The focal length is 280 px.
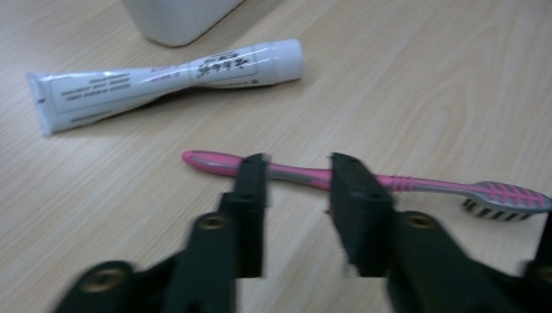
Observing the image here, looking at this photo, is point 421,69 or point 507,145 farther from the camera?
point 421,69

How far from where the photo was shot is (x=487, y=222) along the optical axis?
136 millimetres

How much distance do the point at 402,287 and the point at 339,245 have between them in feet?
0.25

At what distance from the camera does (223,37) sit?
254 mm

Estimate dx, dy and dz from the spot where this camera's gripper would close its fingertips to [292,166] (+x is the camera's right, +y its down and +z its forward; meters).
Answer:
(0.000, -0.002, 0.054)

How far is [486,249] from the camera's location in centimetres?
12.9

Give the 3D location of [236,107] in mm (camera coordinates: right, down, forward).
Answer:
(-28, -35, 201)

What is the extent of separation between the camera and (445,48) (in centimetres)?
21.0

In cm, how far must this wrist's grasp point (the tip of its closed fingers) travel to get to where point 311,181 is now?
4.3

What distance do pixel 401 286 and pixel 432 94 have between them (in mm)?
159

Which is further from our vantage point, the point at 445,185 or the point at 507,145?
the point at 507,145

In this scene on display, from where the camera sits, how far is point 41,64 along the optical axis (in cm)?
26.7

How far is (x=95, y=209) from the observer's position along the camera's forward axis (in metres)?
0.17

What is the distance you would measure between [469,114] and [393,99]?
4.5cm

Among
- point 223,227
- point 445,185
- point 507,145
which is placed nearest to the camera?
point 223,227

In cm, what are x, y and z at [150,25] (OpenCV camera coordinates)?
(-10.7, -11.2, 24.0)

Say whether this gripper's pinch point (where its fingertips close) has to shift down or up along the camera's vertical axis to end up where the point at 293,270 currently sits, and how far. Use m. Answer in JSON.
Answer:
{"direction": "down", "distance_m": 0.047}

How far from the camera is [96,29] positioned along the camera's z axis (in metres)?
0.29

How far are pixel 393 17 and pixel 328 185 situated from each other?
0.577 ft

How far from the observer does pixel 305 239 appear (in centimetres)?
14.2

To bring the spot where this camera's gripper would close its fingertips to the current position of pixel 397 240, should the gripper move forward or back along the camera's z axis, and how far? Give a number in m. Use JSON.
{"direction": "back", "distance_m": 0.048}

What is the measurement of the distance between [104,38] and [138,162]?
0.17 meters

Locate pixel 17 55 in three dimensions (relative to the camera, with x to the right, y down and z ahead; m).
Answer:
(-0.260, -0.102, 0.282)

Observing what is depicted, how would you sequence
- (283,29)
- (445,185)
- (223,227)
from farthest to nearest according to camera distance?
(283,29)
(445,185)
(223,227)

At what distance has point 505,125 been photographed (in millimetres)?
165

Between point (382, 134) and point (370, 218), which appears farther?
point (382, 134)

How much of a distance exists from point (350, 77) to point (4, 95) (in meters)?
0.29
